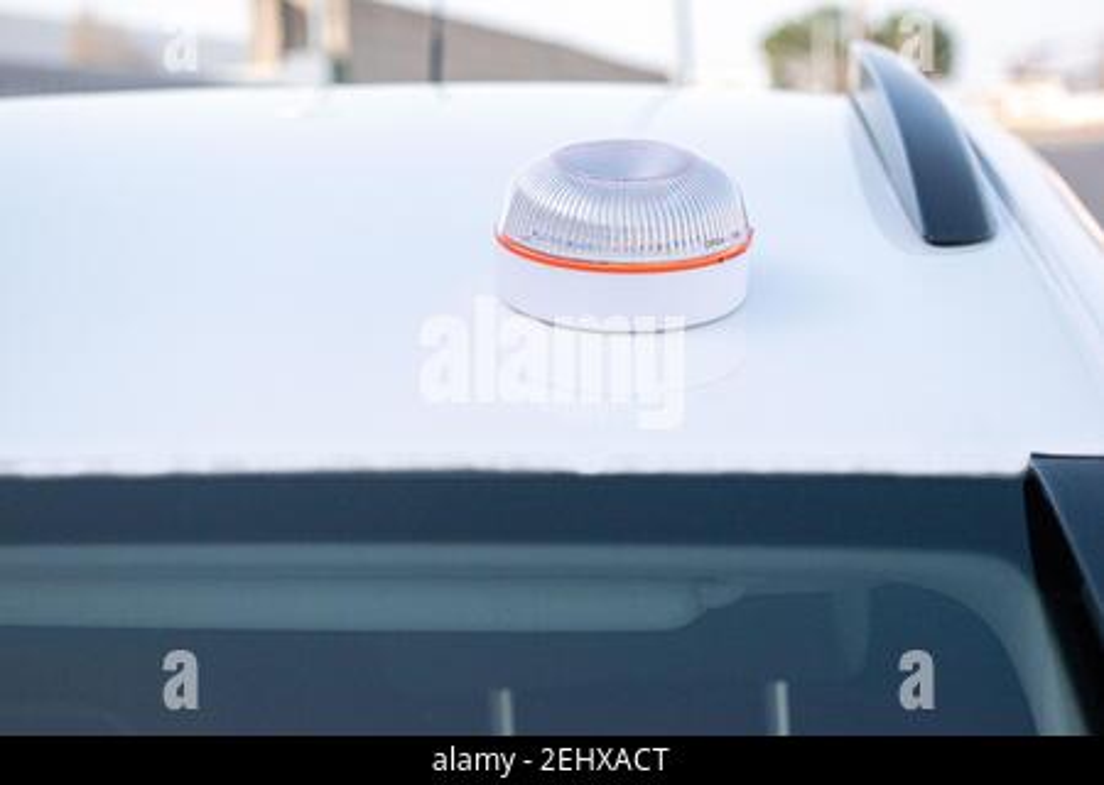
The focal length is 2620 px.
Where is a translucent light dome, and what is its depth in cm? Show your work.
Pixel: (624, 236)
Endpoints: (496, 231), (749, 239)
Size in the image = sqrt((749 - 496)^2 + (239 - 231)^2) = 253 px
Physical size: about 9.3 cm
Depth = focal length * physical size / size in the image = 2620 * 9.3 / 253 = 96.3 cm
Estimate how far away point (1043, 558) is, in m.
0.947
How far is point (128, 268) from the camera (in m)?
1.034
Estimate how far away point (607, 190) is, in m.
0.964
